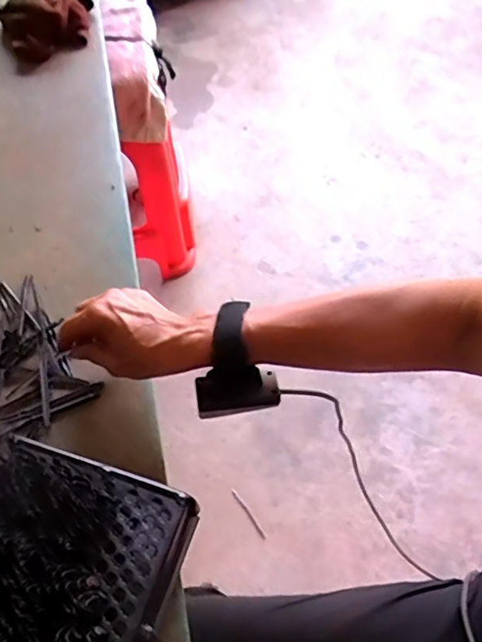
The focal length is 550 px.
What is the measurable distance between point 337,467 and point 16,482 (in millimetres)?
802

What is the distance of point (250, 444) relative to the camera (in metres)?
1.064

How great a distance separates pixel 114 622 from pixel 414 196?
4.176 ft

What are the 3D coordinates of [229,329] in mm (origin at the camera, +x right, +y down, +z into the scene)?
(-9, 7, 425)

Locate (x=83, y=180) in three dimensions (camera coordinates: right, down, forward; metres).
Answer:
(-0.182, -0.162, 0.640)

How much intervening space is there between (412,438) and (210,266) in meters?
0.617

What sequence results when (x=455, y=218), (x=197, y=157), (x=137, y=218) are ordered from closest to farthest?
1. (x=137, y=218)
2. (x=455, y=218)
3. (x=197, y=157)

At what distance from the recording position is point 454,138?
1.511m

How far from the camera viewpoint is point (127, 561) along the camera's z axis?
33.7cm

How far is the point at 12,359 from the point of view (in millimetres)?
512

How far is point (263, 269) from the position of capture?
1.257 metres

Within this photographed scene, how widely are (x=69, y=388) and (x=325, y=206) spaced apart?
100.9 centimetres

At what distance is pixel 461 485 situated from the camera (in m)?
1.029

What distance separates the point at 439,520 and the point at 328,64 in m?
1.293

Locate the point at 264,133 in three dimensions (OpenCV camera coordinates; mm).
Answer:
(64, -508, 1526)

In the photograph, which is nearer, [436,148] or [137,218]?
[137,218]

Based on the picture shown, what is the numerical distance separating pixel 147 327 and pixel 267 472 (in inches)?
26.43

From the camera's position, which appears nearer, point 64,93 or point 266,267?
point 64,93

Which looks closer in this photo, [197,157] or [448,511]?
[448,511]

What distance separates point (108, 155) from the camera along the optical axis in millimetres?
660

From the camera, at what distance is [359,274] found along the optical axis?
3.979 feet

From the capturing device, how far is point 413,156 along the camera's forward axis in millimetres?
1460

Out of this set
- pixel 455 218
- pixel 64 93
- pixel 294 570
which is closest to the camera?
pixel 64 93
